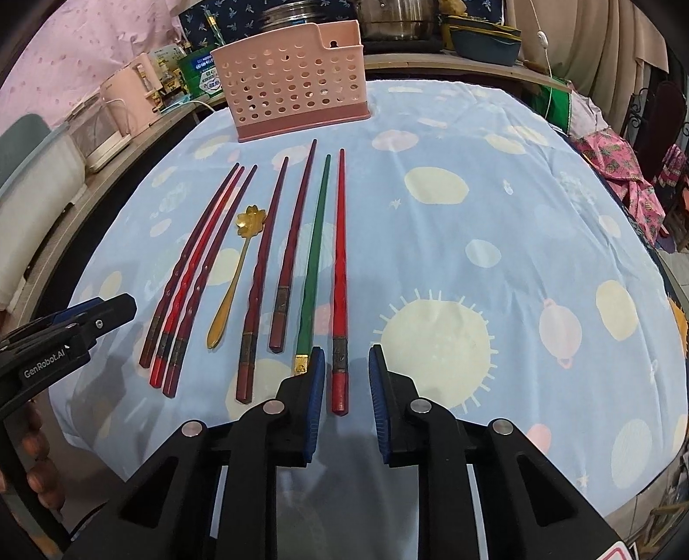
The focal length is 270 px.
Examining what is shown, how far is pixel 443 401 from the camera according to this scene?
115 mm

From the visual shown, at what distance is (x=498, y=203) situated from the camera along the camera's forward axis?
0.598 ft

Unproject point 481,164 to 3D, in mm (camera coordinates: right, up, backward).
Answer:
(127, 109, -212)

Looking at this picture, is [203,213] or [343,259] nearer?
[343,259]

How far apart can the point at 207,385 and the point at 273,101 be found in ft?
1.057

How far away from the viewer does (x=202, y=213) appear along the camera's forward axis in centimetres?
23.6

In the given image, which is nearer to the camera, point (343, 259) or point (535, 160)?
point (343, 259)

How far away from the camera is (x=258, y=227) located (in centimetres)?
20.3

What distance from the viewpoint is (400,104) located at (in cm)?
32.9

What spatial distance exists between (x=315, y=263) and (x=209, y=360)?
91 millimetres

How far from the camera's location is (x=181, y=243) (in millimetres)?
216

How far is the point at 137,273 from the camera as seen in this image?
0.206 metres

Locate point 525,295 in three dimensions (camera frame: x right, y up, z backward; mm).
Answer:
(108, -9, -136)

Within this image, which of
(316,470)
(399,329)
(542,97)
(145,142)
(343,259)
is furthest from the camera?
(542,97)

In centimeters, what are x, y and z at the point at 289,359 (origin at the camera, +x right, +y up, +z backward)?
(-3.0, -4.3, -13.9)

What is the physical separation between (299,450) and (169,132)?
0.741m

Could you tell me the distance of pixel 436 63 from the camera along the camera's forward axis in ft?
1.583

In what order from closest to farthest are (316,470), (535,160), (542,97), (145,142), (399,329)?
(316,470) → (399,329) → (535,160) → (145,142) → (542,97)

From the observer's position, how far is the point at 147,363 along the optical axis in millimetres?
148

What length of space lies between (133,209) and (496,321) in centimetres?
43.6

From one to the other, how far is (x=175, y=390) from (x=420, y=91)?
20.40 inches

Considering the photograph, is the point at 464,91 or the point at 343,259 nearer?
the point at 343,259

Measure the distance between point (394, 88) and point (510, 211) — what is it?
0.362 metres
